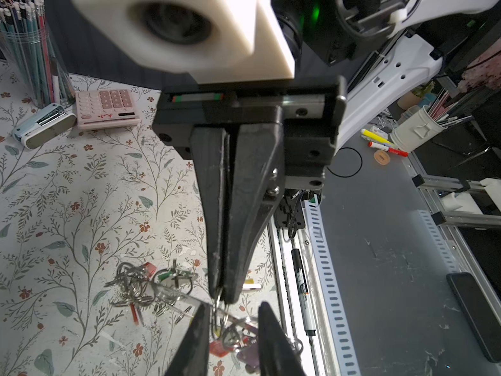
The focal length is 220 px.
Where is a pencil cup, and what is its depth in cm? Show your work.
Position in the image: (29, 50)
Edge pixels: (18, 74), (58, 51)
Size in the image = sqrt((58 - 18)**2 + (74 - 51)**2) = 46 px
Real size ~ 8.4 cm
Depth = focal length * real size / size in the image = 220 * 8.4 / 46 = 40.2 cm
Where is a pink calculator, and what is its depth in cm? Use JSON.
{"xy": [105, 108], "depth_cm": 48.3}
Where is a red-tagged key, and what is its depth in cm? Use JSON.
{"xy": [218, 352], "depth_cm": 33.8}
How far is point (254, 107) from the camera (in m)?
0.106
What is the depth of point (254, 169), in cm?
9.9
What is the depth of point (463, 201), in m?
0.690
